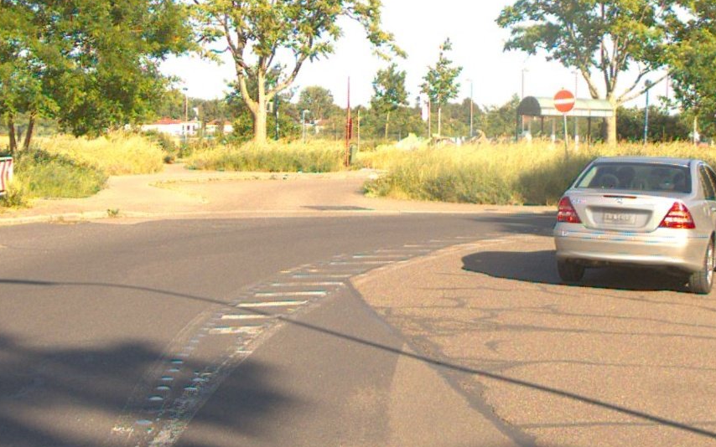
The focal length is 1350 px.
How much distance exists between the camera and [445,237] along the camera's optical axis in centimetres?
2071

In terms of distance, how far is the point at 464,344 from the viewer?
1042 cm

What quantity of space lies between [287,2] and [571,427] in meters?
50.3

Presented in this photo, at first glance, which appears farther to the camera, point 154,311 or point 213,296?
point 213,296

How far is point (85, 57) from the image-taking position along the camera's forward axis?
1223 inches

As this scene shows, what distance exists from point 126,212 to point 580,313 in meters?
14.6

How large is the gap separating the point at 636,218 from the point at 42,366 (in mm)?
7400

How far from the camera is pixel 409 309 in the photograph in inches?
494

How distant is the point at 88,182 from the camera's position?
31.2 metres

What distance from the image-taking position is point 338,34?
194 ft

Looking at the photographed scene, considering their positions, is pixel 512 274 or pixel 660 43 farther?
pixel 660 43

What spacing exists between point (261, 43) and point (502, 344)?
40.1m

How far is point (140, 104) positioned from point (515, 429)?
25.5 meters

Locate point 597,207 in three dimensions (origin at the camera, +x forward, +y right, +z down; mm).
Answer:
(14320, 2513, -169)

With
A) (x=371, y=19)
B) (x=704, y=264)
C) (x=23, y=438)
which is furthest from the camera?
(x=371, y=19)

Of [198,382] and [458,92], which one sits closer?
[198,382]

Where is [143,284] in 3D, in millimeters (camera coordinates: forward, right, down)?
(13741, -2170, 584)

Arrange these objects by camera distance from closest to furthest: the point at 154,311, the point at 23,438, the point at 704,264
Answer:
the point at 23,438 → the point at 154,311 → the point at 704,264

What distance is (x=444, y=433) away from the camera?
7280 millimetres

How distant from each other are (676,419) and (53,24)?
82.2 feet

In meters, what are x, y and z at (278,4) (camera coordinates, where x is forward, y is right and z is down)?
(50.66, -3.00, -7.88)

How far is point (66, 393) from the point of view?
807cm

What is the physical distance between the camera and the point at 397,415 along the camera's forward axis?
7.64 metres
